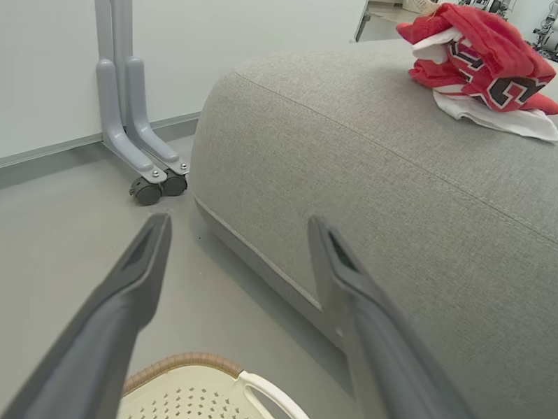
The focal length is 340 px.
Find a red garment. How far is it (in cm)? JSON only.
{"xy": [501, 72], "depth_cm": 30.1}
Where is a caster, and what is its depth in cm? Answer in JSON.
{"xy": [143, 191], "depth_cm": 69.3}
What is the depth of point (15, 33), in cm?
54.7
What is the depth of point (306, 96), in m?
0.409
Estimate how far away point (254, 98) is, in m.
0.441
